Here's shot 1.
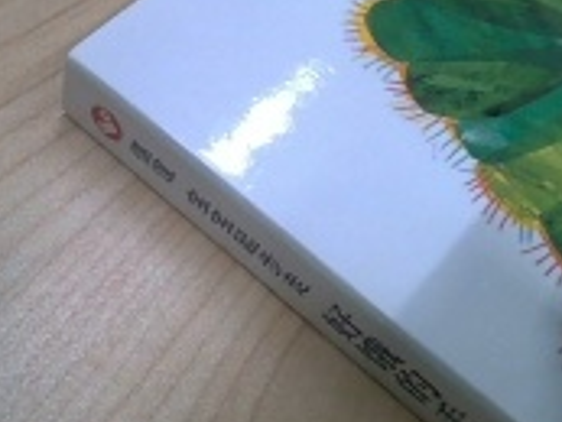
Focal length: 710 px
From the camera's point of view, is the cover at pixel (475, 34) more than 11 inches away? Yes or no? No.
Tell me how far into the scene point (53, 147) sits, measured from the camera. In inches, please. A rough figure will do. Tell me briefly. The camera sees point (53, 147) at a depth of 4 inches.
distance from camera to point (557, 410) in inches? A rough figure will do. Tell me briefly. The range from the camera to point (557, 410) is 4 inches.
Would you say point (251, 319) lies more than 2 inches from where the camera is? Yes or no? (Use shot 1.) Yes.
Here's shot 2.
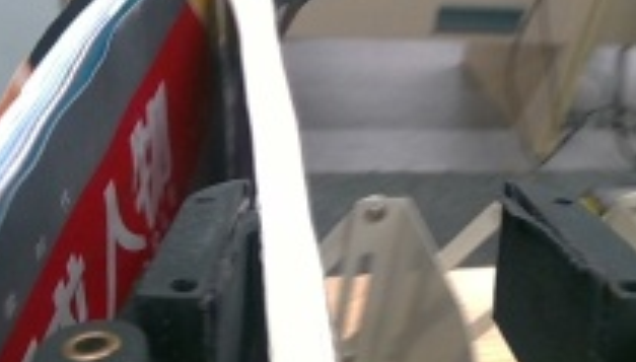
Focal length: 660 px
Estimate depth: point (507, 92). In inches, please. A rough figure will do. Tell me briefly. Along the camera's viewing axis, point (507, 92) is 73 inches out.
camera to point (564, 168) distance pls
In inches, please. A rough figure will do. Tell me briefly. The image puts point (564, 168) at a depth of 72 inches.
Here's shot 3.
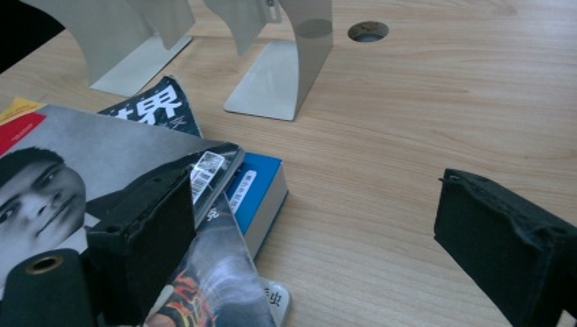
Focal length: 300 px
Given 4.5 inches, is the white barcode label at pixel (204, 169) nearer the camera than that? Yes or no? No.
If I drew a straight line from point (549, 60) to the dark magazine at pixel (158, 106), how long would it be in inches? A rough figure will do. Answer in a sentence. Point (549, 60) and the dark magazine at pixel (158, 106) are 14 inches apart.
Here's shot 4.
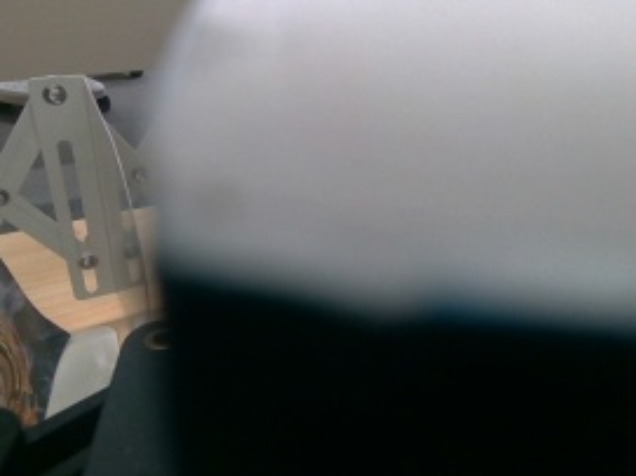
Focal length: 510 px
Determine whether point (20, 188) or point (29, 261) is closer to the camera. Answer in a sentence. In the comparison between point (20, 188) and point (29, 261), the closer to the camera is point (20, 188).
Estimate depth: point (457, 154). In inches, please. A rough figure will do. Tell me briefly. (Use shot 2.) In camera coordinates, point (457, 154) has a depth of 72 inches.
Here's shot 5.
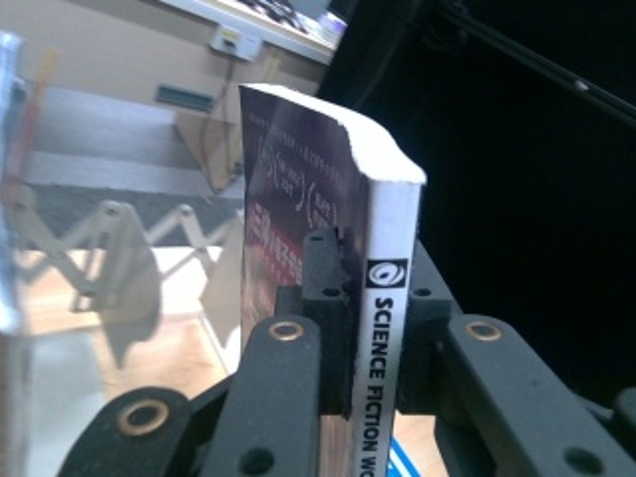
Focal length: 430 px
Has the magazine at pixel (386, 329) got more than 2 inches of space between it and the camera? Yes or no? Yes.
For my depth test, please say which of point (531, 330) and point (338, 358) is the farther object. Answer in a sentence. Depth comparison of point (531, 330) and point (338, 358): the farther is point (531, 330).
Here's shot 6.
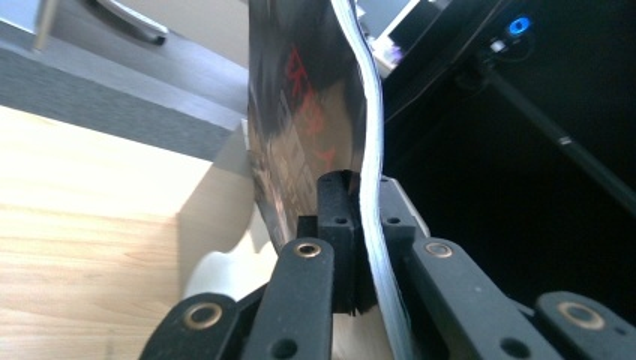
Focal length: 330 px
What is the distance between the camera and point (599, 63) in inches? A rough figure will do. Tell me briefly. The distance between the lens and point (599, 63) is 46 inches.
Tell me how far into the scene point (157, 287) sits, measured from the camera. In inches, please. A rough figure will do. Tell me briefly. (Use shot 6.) In camera coordinates, point (157, 287) has a depth of 14 inches.
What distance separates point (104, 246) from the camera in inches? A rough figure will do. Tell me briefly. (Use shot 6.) In camera coordinates, point (104, 246) has a depth of 13 inches.
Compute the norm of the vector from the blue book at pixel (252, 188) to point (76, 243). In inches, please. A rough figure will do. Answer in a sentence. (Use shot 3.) The real-world distance between the blue book at pixel (252, 188) and point (76, 243) is approximately 4 inches.
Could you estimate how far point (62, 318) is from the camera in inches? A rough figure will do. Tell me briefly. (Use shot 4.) Point (62, 318) lies at roughly 12 inches from the camera.
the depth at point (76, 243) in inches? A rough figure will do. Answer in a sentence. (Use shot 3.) Seen from the camera, point (76, 243) lies at a depth of 7 inches.
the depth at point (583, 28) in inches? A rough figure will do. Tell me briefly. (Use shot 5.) By my estimate, point (583, 28) is 44 inches from the camera.
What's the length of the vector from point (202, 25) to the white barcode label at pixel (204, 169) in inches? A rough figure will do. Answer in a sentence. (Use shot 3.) From point (202, 25) to the white barcode label at pixel (204, 169) it is 14 inches.
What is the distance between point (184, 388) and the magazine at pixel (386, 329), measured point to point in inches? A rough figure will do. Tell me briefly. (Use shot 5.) Straight-line distance, point (184, 388) to the magazine at pixel (386, 329): 16 inches.
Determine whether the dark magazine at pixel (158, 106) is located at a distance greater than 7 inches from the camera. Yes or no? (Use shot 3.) Yes.
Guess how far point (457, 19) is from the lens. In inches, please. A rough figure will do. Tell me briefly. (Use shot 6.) The distance from the camera to point (457, 19) is 56 inches.
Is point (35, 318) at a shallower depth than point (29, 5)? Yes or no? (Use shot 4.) Yes.
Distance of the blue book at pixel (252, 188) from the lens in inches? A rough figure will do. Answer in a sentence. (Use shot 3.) The image puts the blue book at pixel (252, 188) at a depth of 8 inches.
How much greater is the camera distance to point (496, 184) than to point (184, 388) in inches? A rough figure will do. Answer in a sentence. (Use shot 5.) Compared with point (184, 388), point (496, 184) is farther from the lens by 37 inches.
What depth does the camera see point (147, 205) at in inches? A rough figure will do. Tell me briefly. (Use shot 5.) Point (147, 205) appears at a camera distance of 65 inches.
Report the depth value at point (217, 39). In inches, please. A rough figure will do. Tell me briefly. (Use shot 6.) In camera coordinates, point (217, 39) has a depth of 57 inches.
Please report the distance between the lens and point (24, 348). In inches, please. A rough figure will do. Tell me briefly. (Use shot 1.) The depth of point (24, 348) is 4 inches.
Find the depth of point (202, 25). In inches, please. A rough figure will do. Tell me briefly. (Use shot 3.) Measured from the camera, point (202, 25) is 18 inches away.
